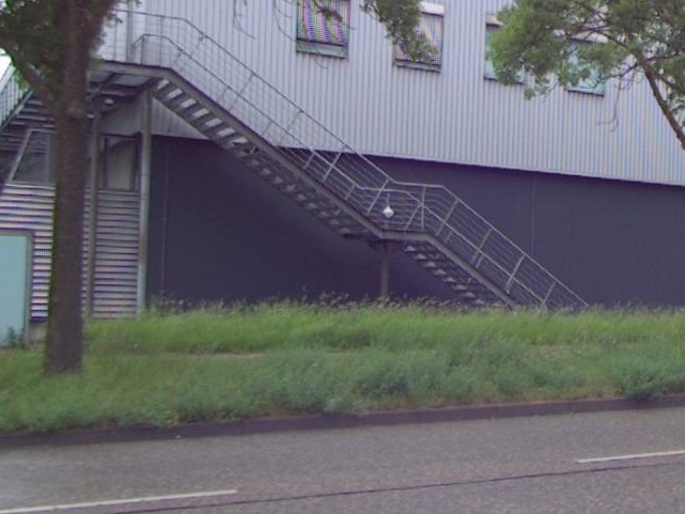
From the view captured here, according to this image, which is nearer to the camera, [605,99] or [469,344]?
[469,344]

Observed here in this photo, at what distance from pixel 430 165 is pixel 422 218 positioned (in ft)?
4.59

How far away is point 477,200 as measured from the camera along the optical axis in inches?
1116

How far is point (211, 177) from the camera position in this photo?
25.7 m

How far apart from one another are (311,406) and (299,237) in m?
15.0

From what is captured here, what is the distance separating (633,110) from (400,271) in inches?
342

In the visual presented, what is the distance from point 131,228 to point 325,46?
6.31 m

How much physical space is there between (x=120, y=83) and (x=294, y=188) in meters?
4.54

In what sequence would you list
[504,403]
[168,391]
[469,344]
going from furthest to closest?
[469,344] → [504,403] → [168,391]

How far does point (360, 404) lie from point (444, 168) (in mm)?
17099

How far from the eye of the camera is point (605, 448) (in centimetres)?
897

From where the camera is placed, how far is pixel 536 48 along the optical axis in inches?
649

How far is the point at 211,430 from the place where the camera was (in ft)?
36.3

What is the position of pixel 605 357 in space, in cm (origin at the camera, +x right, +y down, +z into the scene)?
(342, 126, 1335)

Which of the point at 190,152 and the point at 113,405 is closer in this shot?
the point at 113,405

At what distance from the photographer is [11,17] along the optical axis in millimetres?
12421

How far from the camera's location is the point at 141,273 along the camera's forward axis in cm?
2351

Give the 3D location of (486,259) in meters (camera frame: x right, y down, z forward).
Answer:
(3.99, 0.05, 28.56)

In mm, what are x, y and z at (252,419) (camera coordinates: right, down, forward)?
(-902, 1628, 11219)

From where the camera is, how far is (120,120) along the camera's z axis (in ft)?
87.1

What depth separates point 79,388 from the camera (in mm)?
11239

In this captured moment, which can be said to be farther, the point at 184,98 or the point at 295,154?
the point at 295,154

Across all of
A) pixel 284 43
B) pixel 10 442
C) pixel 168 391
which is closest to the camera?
pixel 10 442
